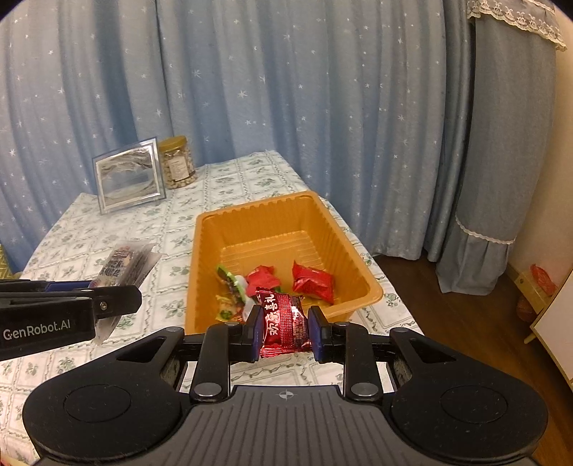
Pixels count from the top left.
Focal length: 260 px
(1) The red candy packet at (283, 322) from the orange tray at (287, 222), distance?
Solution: about 35.2cm
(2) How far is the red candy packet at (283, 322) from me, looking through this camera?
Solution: about 13.6cm
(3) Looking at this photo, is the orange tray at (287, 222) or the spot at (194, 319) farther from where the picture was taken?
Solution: the orange tray at (287, 222)
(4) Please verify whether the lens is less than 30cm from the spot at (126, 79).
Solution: no
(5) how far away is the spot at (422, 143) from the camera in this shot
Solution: about 105.1cm
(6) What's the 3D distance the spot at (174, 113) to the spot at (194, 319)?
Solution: about 75.2cm
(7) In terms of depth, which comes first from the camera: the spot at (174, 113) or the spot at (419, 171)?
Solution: the spot at (174, 113)
